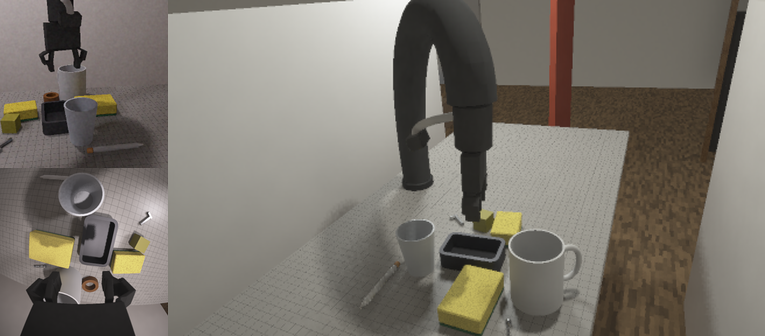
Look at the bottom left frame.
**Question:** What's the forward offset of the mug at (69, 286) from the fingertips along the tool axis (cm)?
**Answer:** 5.5 cm

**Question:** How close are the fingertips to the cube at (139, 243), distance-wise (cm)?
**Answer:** 17.3 cm

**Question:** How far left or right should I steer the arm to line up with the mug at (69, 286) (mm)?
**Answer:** 31 mm to the left

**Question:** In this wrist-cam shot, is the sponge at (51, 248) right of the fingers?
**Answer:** no

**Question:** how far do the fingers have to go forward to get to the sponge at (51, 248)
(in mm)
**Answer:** 104 mm

